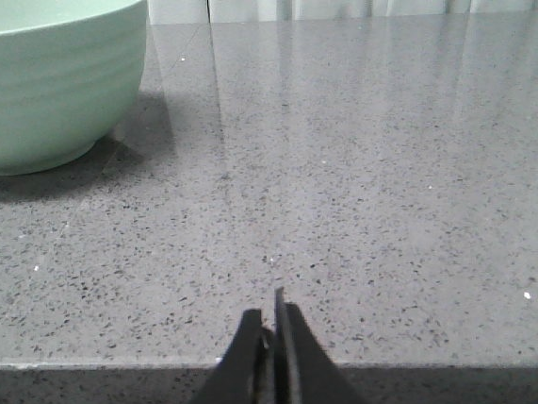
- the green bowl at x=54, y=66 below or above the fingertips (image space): above
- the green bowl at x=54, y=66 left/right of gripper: left
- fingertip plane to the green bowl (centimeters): 16
